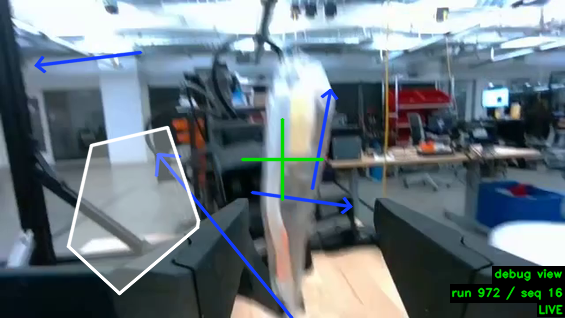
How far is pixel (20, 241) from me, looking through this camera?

0.55 meters

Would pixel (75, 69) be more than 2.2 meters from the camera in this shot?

Yes

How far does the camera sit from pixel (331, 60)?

5.03 meters

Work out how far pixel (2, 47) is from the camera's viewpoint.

0.51 meters

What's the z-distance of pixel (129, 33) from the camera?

4.71 meters

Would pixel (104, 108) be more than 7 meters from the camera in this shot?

No

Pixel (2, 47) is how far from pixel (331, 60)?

4.97 meters

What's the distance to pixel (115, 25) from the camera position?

4.55 meters

